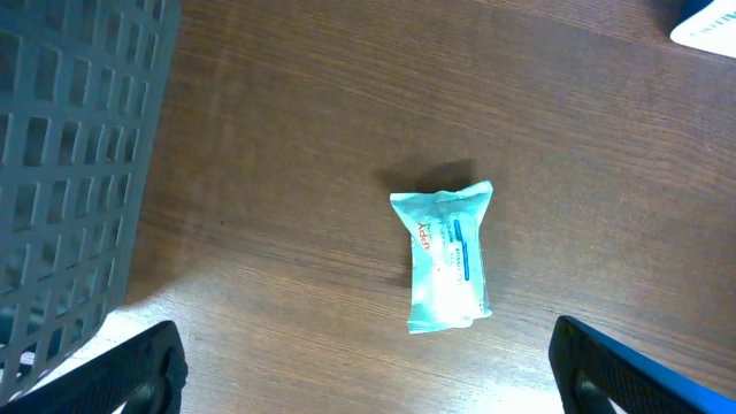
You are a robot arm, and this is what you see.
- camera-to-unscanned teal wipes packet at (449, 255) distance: 12.1 inches
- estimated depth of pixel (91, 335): 12.3 inches
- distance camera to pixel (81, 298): 11.0 inches
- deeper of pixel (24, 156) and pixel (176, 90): Pixel (176, 90)
